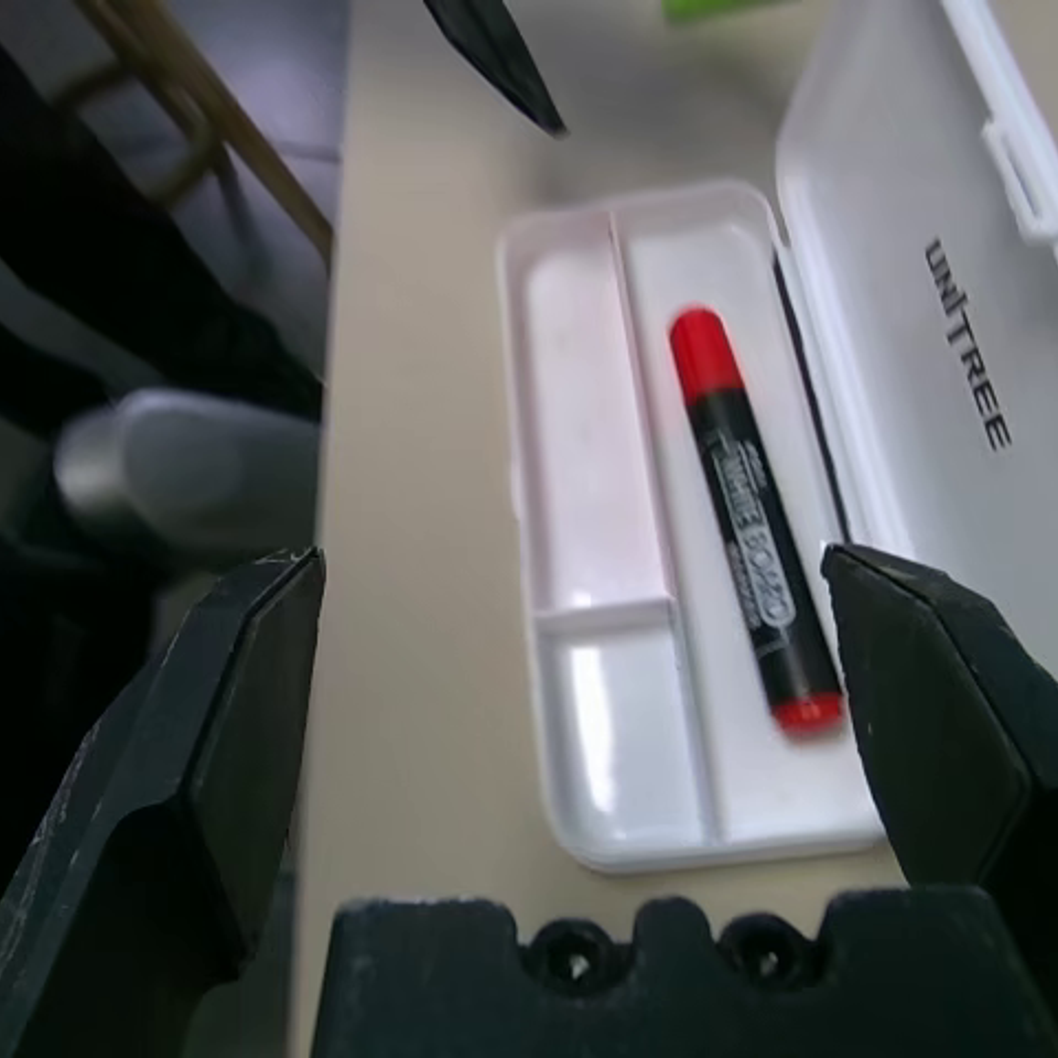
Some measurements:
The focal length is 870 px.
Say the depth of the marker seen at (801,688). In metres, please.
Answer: 0.205 m
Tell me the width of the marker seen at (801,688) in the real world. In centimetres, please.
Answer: 1.6 cm
